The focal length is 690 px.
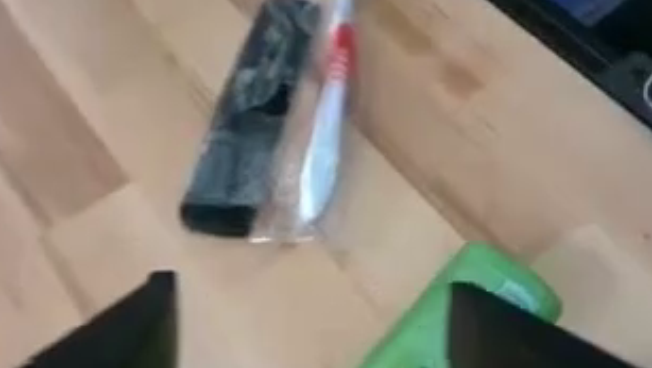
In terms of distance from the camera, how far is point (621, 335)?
0.253m

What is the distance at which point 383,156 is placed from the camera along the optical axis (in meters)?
0.293

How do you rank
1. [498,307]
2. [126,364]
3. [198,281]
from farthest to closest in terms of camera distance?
[198,281]
[498,307]
[126,364]

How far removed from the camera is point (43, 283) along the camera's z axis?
0.259 m

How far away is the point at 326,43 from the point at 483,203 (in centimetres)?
10.5

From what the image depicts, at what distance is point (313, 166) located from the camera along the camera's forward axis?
0.919 ft

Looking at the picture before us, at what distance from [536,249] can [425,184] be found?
4.9 centimetres

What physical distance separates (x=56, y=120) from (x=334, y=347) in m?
0.164

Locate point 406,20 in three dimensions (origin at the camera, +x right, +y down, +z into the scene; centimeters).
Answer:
(3.8, -7.8, 33.8)

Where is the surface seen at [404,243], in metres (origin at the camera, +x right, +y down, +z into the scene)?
(0.030, 0.023, 0.270)

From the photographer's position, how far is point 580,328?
0.832 feet

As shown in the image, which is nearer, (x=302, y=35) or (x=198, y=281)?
(x=198, y=281)

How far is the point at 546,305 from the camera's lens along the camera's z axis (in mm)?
235

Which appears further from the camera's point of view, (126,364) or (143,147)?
(143,147)

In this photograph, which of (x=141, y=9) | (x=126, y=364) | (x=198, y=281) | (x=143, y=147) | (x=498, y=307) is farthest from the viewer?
(x=141, y=9)

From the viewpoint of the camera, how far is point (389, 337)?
0.761 ft

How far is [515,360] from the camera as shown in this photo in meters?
0.083

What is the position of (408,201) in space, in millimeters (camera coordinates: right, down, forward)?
(32, 7, 281)

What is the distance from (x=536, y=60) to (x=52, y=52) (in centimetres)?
22.8

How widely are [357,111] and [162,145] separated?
0.087m

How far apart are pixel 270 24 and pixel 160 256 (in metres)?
0.128

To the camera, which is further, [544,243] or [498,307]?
[544,243]

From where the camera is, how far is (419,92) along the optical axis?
312mm
